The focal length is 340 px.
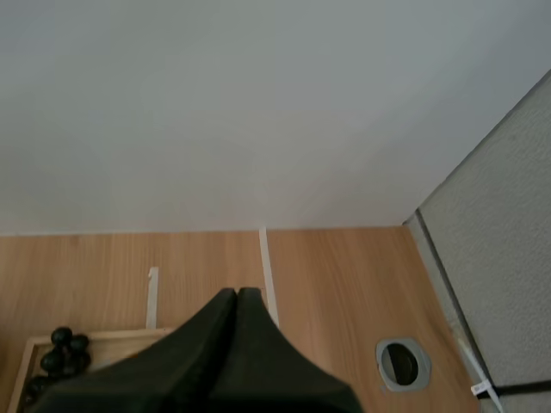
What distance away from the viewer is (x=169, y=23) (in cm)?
25.0

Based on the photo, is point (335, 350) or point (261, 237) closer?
point (335, 350)

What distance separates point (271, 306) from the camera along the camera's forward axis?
476 mm

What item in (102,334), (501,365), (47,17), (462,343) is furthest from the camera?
(462,343)

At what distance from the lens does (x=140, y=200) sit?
1.440ft

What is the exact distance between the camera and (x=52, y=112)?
0.996ft

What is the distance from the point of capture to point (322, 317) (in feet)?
1.583

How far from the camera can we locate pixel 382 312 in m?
0.503

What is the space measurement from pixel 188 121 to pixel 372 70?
0.187 meters

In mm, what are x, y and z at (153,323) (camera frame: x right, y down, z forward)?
(-163, 149, 437)

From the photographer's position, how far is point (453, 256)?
0.503 meters

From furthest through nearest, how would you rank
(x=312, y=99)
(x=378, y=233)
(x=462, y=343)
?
1. (x=378, y=233)
2. (x=462, y=343)
3. (x=312, y=99)

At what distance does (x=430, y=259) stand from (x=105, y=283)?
498 millimetres

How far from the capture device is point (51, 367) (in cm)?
35.2

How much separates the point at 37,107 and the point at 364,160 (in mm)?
356

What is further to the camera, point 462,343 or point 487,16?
point 462,343

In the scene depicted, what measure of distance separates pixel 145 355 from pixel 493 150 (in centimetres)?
47.8

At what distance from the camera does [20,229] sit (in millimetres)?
459

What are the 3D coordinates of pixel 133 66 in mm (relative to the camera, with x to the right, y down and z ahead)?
(-120, -120, 276)

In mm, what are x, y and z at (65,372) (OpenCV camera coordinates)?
(-228, 174, 353)

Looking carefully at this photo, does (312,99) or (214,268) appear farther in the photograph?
(214,268)

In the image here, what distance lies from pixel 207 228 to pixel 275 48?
1.025 ft

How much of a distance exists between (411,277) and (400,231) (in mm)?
88
